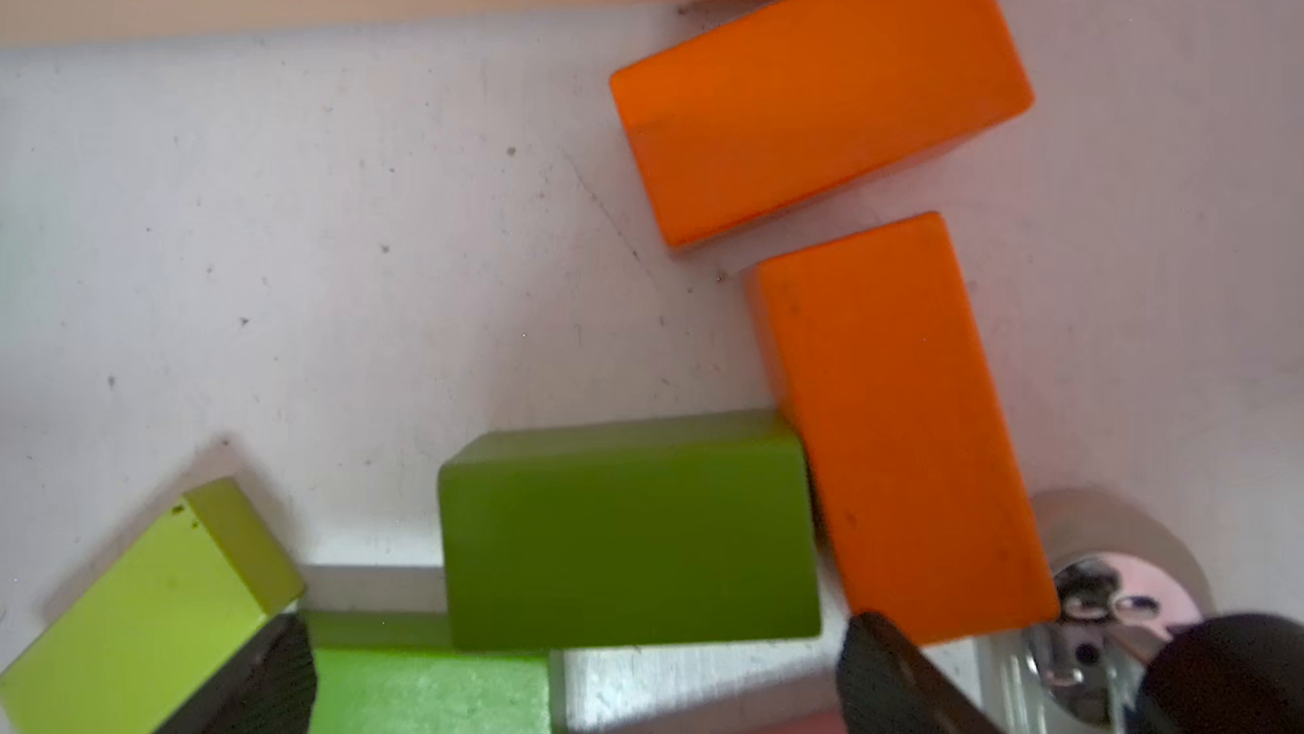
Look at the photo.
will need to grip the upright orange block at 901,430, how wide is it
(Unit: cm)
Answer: around 3.0 cm
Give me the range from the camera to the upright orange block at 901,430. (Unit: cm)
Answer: around 10.4 cm
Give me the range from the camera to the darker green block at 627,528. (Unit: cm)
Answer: around 10.9 cm
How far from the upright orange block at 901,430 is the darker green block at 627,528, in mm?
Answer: around 46 mm
